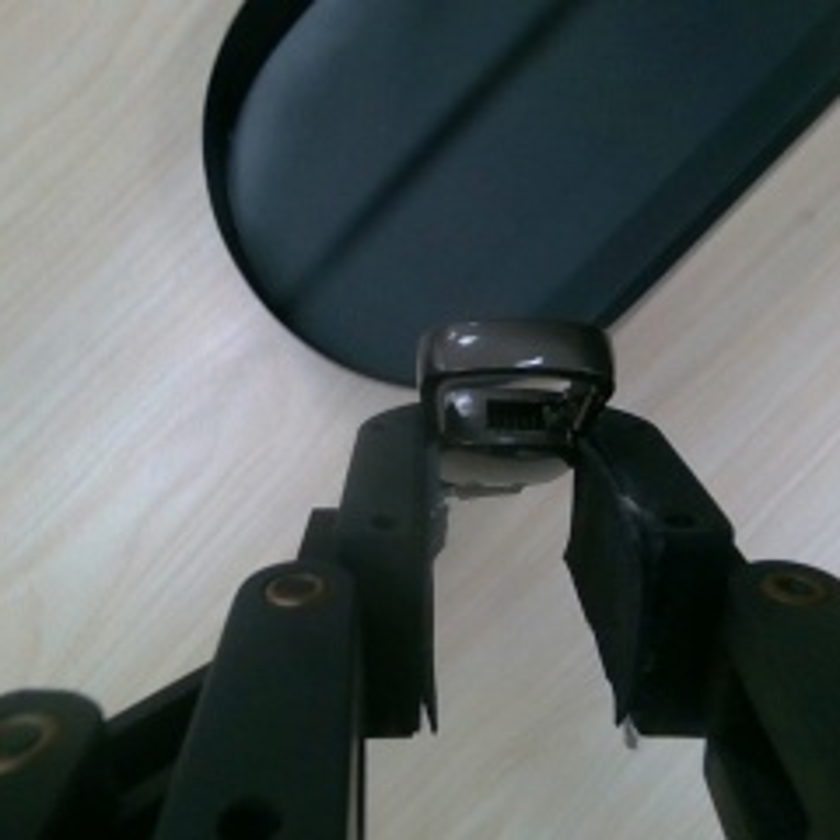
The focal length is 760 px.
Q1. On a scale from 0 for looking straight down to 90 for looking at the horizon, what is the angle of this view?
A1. 5°

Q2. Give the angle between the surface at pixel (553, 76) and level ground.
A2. 1°

